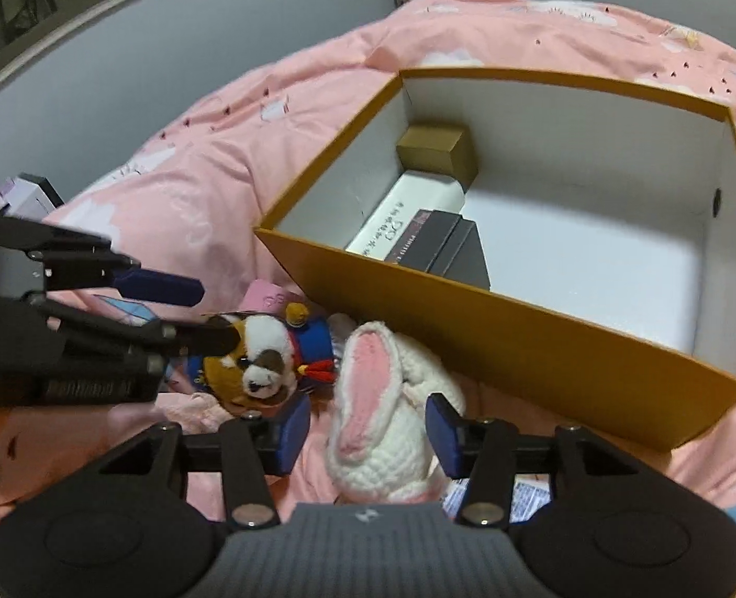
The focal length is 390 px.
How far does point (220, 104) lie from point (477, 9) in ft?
2.364

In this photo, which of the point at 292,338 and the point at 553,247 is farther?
the point at 553,247

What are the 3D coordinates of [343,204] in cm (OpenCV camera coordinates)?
(-2.0, -7.9, 32.0)

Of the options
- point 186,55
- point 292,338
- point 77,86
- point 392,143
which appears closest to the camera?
point 292,338

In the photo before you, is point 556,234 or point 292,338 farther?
point 556,234

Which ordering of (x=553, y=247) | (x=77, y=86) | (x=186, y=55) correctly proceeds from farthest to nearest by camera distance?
(x=186, y=55)
(x=77, y=86)
(x=553, y=247)

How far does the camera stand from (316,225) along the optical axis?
0.991 feet

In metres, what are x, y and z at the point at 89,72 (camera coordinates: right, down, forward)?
(-0.919, -0.757, 0.887)

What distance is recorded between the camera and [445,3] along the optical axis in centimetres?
86.8

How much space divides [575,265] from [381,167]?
7.41 inches

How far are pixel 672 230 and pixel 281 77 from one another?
0.577 metres

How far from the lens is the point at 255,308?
317 millimetres

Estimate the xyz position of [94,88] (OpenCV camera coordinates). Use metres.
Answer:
(-0.912, -0.711, 0.930)

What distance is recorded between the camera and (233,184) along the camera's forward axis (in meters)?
0.318

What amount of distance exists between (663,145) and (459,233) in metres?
0.187

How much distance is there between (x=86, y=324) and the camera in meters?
0.125

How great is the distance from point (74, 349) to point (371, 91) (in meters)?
0.451

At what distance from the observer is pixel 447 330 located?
22.1 cm

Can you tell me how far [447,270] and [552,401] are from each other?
0.105 m

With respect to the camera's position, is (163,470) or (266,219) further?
(266,219)

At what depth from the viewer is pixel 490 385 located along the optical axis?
251 millimetres

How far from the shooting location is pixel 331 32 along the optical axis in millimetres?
1581

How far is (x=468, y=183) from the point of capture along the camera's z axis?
0.362 meters
